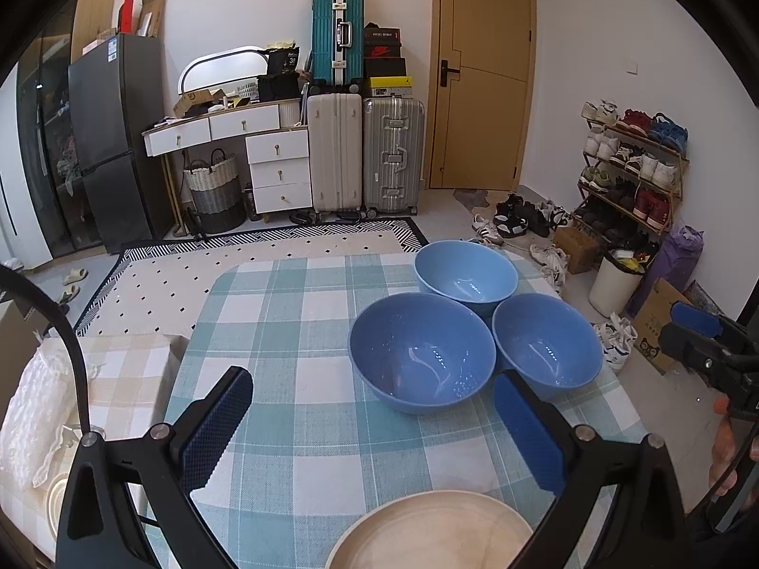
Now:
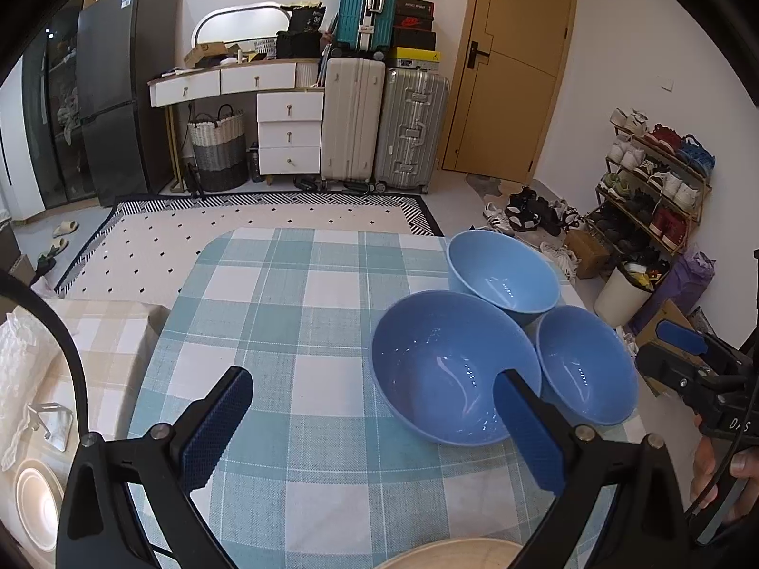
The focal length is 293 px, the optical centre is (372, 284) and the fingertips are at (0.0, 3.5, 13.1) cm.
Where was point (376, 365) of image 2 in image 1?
[355, 354]
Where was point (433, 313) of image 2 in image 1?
[401, 312]
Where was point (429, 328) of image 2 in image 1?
[399, 325]
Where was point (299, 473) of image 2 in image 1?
[303, 449]
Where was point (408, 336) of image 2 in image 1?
[382, 332]
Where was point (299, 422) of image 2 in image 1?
[302, 410]
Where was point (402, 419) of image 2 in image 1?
[384, 396]
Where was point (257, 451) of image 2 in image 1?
[269, 434]
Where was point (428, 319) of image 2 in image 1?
[397, 317]
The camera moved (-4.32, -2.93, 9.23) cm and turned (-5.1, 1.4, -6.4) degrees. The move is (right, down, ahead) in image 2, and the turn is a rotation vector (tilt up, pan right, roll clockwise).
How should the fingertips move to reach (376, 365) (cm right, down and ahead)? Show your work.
In image 1: (355, 354)
Lens distortion: small
With the camera's turn undone = (355, 354) rotated by (5.1, -1.4, 6.4) degrees = (342, 324)
Parallax in y = 324 - 365 = -41 px
Pixels from centre = 324 - 284 = 40 px
Depth = (focal length × move down - pixels from centre × move ahead) / parallax = (293 × (-2.93) - 40 × 9.23) / (-41) = (-858.49 - 369.2) / (-41) = -1227.69 / (-41) = 29.9 cm
Right of the camera ≈ 0.4 cm
Down from the camera ≈ 8.6 cm
From the fingertips = (right, down, depth) - fingertips = (0.4, 8.6, 29.9) - (0.0, 3.5, 13.1) = (0.4, 5.1, 16.8) cm
Would the fingertips close on that exact spot? no
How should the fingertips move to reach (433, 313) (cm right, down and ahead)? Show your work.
In image 1: (401, 312)
Lens distortion: small
With the camera's turn undone = (401, 312) rotated by (5.1, -1.4, 6.4) degrees = (392, 288)
Parallax in x = 392 - 433 = -41 px
Pixels from centre = 392 - 372 = 20 px
Depth = (focal length × move right - pixels from centre × move ahead) / parallax = (293 × (-4.32) - 20 × 9.23) / (-41) = (-1265.76 - 184.6) / (-41) = -1450.36 / (-41) = 35.4 cm
Right of the camera ≈ 7.6 cm
Down from the camera ≈ 3.7 cm
From the fingertips = (right, down, depth) - fingertips = (7.6, 3.7, 35.4) - (0.0, 3.5, 13.1) = (7.6, 0.2, 22.3) cm
Would the fingertips close on that exact spot? no
